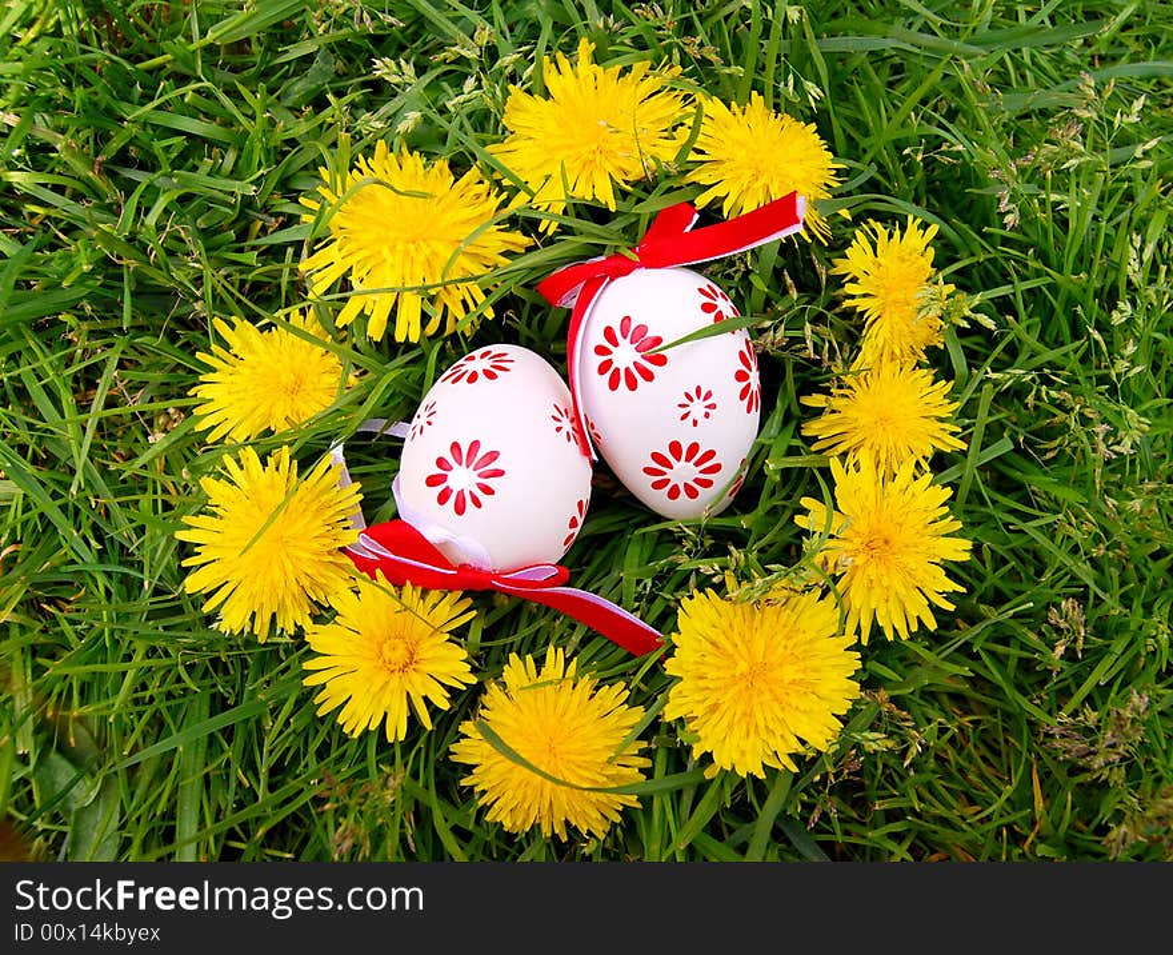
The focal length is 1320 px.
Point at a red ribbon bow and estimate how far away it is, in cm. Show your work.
Position in the image: (521, 582)
Edges: (348, 547), (663, 638)
Size in pixels = √((663 − 348)² + (638 − 547)²) = 328 px
True size ≈ 7.3 cm
Distance from the camera = focal length × true size ÷ size in pixels = 1320 × 7.3 ÷ 328 = 29.4 cm
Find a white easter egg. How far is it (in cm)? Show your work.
Position in the image: (668, 391)
Edges: (639, 268), (697, 516)
Size in pixels = √((697 − 639)² + (516 − 268)²) = 255 px
True size ≈ 5.7 cm
Distance from the camera = focal length × true size ÷ size in pixels = 1320 × 5.7 ÷ 255 = 29.5 cm
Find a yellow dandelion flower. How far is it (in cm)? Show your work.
Position in the image: (408, 243)
Edges: (307, 219), (504, 262)
Size in pixels = √((504 − 307)² + (262 − 219)²) = 202 px
True size ≈ 4.6 cm
Distance from the camera = focal length × true size ÷ size in pixels = 1320 × 4.6 ÷ 202 = 30.1 cm
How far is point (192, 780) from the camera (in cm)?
31.5
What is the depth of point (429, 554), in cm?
29.4
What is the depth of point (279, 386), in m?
0.314
